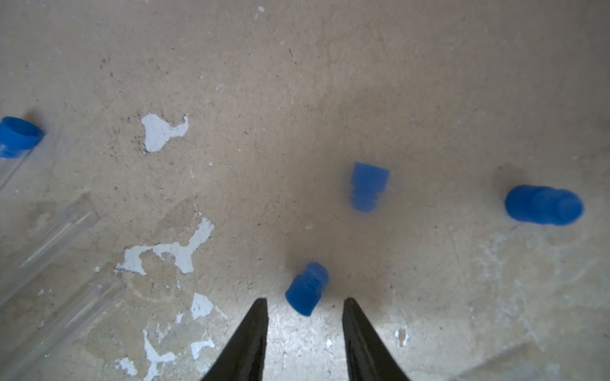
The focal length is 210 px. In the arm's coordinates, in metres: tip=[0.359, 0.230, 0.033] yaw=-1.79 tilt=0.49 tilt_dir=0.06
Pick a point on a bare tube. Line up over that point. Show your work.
Bare tube: at (98, 298)
Going straight down, the gripper lands at: (307, 300)
Gap right in the picture ≈ -0.132 m
Gap up in the picture ≈ -0.014 m
Picture right, in the arm's axes = (cos(yaw), sin(yaw)) = (cos(-1.79), sin(-1.79)) = (-0.217, -0.976)
Picture up, in the arm's axes = (-sin(yaw), cos(yaw)) = (0.976, -0.217)
Move = gap right · picture right + gap up · picture up = -0.132 · (-0.217, -0.976) + (-0.014) · (0.976, -0.217) = (0.015, 0.132) m
New position = tip + move = (0.359, 0.230) + (0.015, 0.132) = (0.374, 0.362) m
Length of the move = √(0.015² + 0.132²) = 0.133 m
Lined up to begin with (within 0.02 m)? 0.133 ≥ 0.02, so no
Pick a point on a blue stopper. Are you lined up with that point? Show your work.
Blue stopper: at (545, 205)
Going straight down, the gripper lands at: (307, 300)
Gap right in the picture ≈ 0.097 m
Gap up in the picture ≈ 0.045 m
Picture right, in the arm's axes = (cos(yaw), sin(yaw)) = (cos(-1.79), sin(-1.79)) = (-0.217, -0.976)
Picture up, in the arm's axes = (-sin(yaw), cos(yaw)) = (0.976, -0.217)
Move = gap right · picture right + gap up · picture up = 0.097 · (-0.217, -0.976) + 0.045 · (0.976, -0.217) = (0.023, -0.104) m
New position = tip + move = (0.359, 0.230) + (0.023, -0.104) = (0.382, 0.126) m
Length of the move = √(0.023² + (-0.104)²) = 0.107 m
Lined up (within 0.02 m)? 0.107 ≥ 0.02, so no
